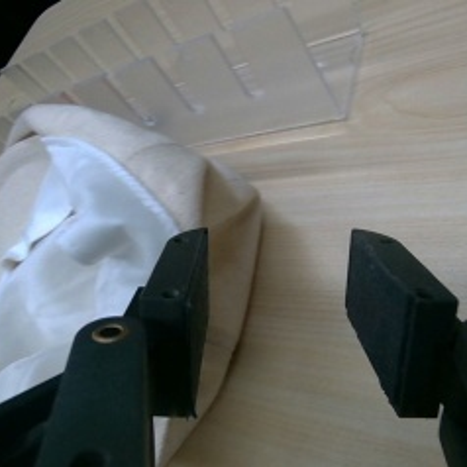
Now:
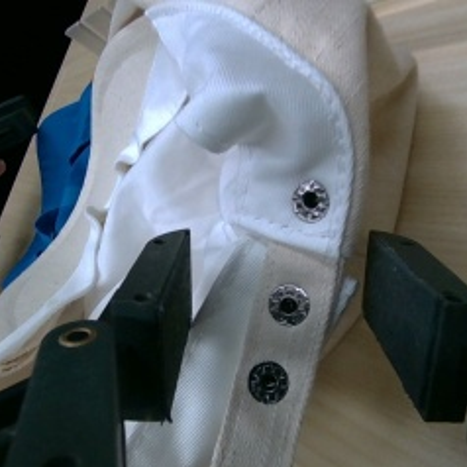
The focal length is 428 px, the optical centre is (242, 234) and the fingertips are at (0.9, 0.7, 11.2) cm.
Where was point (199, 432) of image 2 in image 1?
out of view
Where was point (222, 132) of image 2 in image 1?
[92, 250]
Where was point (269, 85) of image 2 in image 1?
[129, 218]
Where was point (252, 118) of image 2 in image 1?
[120, 237]
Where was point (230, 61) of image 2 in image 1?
[102, 199]
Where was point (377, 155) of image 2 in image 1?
[228, 263]
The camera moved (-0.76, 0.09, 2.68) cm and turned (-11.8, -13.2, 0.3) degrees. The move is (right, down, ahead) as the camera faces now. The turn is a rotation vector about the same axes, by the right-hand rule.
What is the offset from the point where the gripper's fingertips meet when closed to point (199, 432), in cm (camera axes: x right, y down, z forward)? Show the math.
Match in image 1: out of view, so can't triangulate
Depth by eye ~ 9.0 cm
Right of the camera = (x - centre x) * depth / focal length = (199 - 242) * 9.0 / 428 = -0.9 cm
Down from the camera = (y - centre y) * depth / focal length = (432 - 234) * 9.0 / 428 = 4.2 cm
From the fingertips = (right, down, depth) - fingertips = (-0.9, 4.2, 9.0) - (0.9, 0.7, 11.2) = (-1.8, 3.5, -2.2) cm
Between the fingers? no
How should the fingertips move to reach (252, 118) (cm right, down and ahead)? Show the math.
Match in image 1: (120, 237)
Lens distortion: small
Corrected for the turn = (120, 237) rotated by (11.8, 13.2, -0.3) degrees = (221, 149)
Shift in x = 221 - 252 = -31 px
Pixels from centre = 221 - 242 = -21 px
Depth = (focal length * move right - pixels from centre * move ahead) / shift = (428 * (-0.76) - (-21) * 2.68) / (-31) = (-325.28 - (-56.28)) / (-31) = -269 / (-31) = 8.7 cm
Right of the camera = (x - centre x) * depth / focal length = (252 - 242) * 8.7 / 428 = 0.2 cm
Down from the camera = (y - centre y) * depth / focal length = (118 - 234) * 8.7 / 428 = -2.4 cm
From the fingertips = (right, down, depth) - fingertips = (0.2, -2.4, 8.7) - (0.9, 0.7, 11.2) = (-0.7, -3.1, -2.5) cm
Between the fingers? no
